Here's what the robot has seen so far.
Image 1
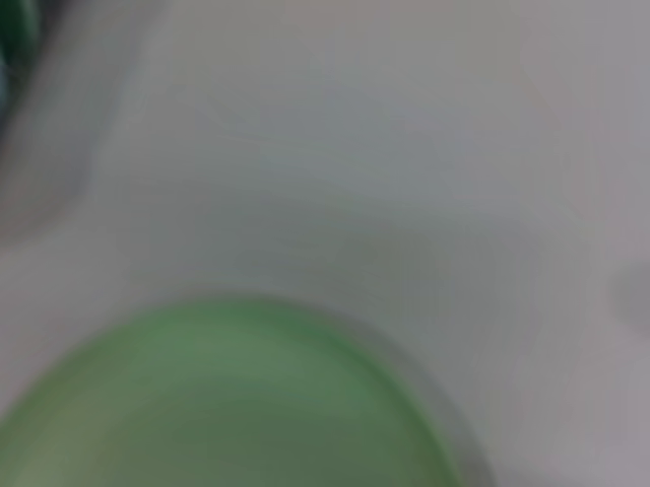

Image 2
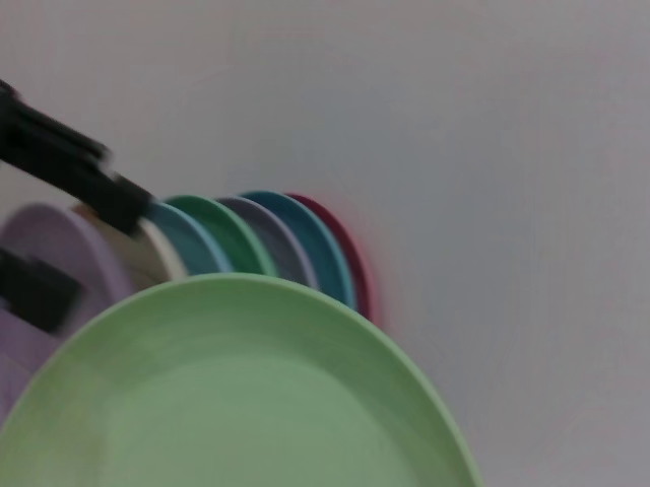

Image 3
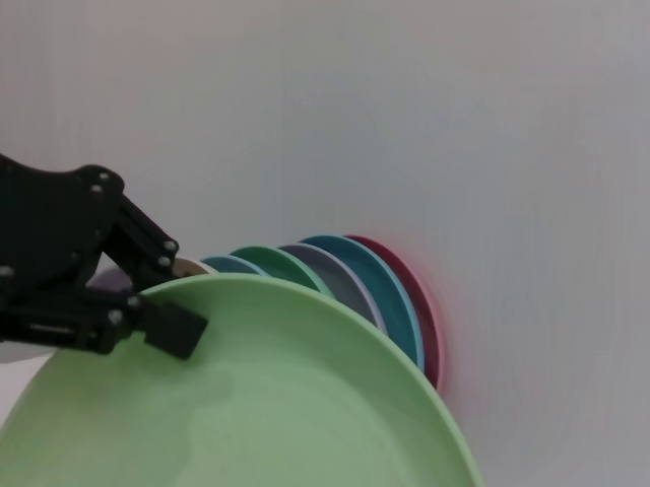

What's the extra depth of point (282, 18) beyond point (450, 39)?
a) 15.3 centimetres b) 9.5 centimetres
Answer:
b
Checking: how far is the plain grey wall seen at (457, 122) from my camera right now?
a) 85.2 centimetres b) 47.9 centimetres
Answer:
b
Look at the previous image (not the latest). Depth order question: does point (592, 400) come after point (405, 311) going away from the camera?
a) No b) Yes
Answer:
a
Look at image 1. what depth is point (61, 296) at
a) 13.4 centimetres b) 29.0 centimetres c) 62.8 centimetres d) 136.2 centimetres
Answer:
b
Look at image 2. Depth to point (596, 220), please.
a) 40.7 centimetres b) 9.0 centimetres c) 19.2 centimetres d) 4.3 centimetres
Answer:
a
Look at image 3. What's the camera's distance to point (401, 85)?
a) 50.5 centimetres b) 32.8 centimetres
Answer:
a
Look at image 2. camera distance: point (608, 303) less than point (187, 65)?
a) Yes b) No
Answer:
a
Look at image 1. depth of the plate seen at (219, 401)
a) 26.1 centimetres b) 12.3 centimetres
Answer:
a
